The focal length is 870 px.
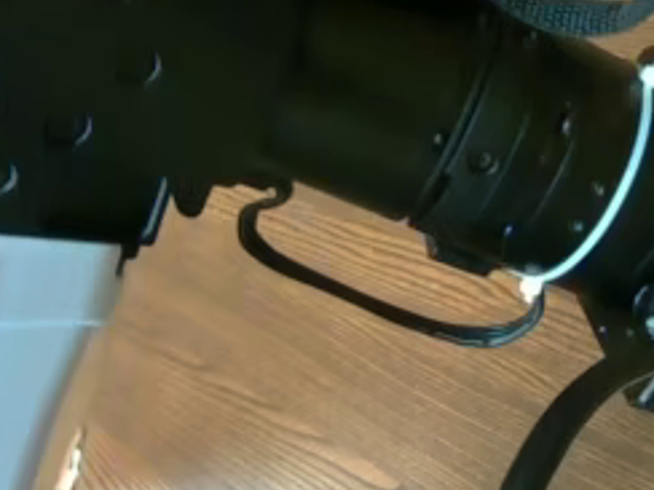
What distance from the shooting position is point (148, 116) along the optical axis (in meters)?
0.142

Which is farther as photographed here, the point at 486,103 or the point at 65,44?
the point at 486,103

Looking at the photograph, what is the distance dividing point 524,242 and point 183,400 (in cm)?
68.4

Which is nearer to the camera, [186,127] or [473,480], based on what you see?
[186,127]

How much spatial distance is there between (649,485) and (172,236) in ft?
1.896

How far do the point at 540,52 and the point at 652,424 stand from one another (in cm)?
33.9

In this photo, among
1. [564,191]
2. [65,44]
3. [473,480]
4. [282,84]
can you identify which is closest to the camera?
[65,44]

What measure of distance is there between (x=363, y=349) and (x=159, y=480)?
29.6 centimetres

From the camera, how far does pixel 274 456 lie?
2.349 ft

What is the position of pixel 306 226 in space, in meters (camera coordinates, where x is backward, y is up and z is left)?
(-0.740, 0.015, 0.013)

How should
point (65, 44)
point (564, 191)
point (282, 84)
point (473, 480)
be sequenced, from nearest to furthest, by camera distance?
point (65, 44), point (282, 84), point (564, 191), point (473, 480)

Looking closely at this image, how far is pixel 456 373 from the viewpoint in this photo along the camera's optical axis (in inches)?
22.81

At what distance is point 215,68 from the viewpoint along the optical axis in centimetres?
14.4

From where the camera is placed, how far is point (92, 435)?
37.80 inches

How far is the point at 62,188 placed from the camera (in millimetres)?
142

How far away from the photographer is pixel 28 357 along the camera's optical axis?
0.169 metres

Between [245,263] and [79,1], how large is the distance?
67.1 cm

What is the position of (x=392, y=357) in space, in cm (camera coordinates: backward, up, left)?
(-63.1, -8.2, -4.9)

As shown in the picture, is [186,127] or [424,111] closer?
[186,127]

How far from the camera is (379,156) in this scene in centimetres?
17.7

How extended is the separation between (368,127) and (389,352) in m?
0.475

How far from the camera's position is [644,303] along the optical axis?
19.7cm

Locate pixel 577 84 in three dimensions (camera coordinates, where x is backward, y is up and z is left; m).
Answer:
(-0.181, 0.034, -0.053)
